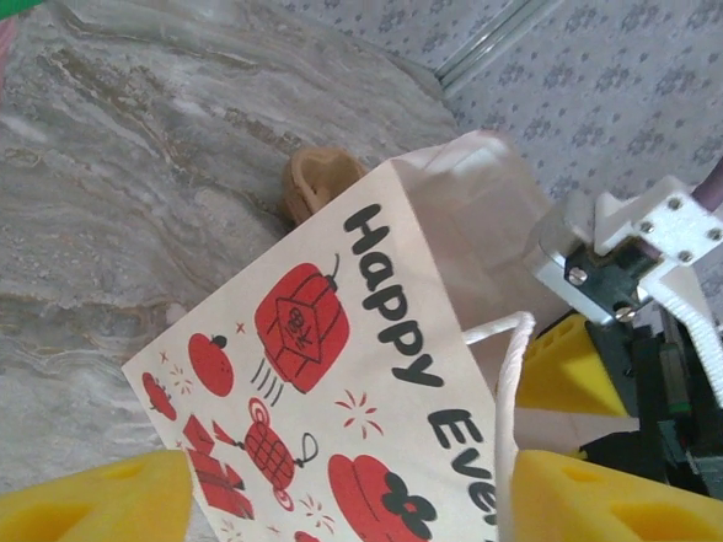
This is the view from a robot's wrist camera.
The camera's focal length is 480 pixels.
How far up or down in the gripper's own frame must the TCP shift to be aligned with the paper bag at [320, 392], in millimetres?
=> Down by 61 millimetres
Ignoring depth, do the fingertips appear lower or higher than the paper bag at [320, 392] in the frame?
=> Lower
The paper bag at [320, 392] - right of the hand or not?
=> No
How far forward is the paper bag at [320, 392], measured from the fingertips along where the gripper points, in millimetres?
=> 108 millimetres
